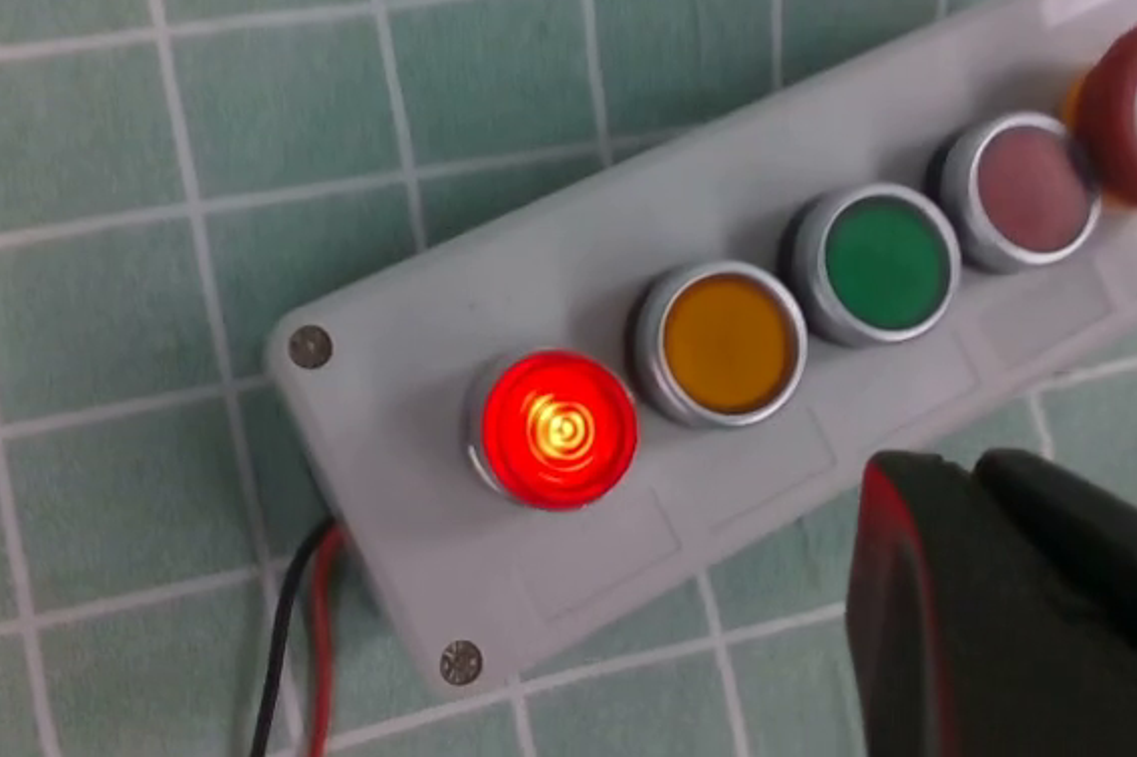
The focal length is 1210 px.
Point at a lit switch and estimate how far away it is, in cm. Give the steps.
Position in the image: (553, 426)
Opposite edges: (473, 430), (637, 430)
Span in the image = 637 - 473 = 164 px
Actual span ~ 2.5 cm
Depth = focal length * actual span / span in the image = 1210 * 2.5 / 164 = 18.4 cm
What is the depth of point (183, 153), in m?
0.257
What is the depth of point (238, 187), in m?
0.259
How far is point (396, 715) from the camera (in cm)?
25.6
